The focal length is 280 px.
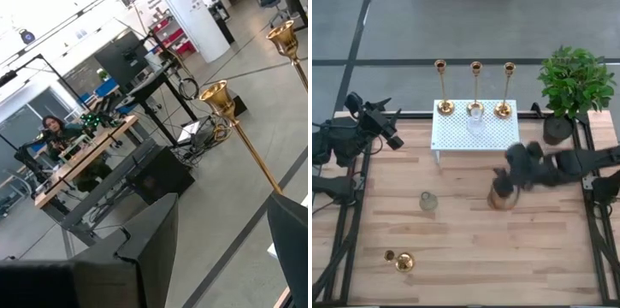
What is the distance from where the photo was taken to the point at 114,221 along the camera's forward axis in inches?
129.26

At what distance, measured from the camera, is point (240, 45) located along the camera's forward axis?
17.844 ft

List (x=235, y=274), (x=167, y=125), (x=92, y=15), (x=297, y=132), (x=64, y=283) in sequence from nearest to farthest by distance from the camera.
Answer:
(x=64, y=283) < (x=235, y=274) < (x=297, y=132) < (x=167, y=125) < (x=92, y=15)

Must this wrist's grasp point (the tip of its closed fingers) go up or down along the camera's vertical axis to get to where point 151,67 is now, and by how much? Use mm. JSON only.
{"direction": "up", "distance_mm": 1059}

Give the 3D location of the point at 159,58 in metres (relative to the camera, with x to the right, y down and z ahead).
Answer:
(0.078, -1.136, 3.341)

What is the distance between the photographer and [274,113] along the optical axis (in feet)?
9.118

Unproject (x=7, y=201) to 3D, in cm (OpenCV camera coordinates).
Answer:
(-263.8, 87.2, 551.9)

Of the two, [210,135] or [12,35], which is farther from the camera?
[12,35]

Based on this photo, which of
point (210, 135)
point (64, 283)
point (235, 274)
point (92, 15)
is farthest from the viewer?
point (92, 15)

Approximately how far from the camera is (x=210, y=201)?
2.405 m

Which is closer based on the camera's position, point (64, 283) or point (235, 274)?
point (64, 283)

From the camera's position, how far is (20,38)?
512.5cm

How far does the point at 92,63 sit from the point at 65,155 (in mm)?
2763

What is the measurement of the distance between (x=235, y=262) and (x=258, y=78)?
290.2cm

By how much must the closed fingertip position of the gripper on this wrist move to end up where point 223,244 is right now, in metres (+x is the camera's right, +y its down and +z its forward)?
(0.464, 0.623, 1.786)

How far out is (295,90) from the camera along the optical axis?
2824 mm

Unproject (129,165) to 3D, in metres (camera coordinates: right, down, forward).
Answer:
(-0.225, 0.114, 2.790)

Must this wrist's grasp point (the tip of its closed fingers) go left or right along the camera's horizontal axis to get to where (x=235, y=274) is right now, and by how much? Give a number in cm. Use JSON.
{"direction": "right", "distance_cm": 47.6}

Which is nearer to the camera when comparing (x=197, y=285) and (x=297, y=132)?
(x=197, y=285)

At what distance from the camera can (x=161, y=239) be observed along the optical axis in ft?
0.252

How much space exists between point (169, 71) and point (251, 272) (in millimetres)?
2651

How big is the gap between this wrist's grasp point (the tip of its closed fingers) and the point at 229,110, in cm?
18.8

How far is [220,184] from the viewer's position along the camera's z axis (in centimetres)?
250.0

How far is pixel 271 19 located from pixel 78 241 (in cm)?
534.8

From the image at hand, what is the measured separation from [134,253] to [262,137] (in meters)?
2.742

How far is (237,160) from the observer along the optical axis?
2607mm

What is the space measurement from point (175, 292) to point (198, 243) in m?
0.392
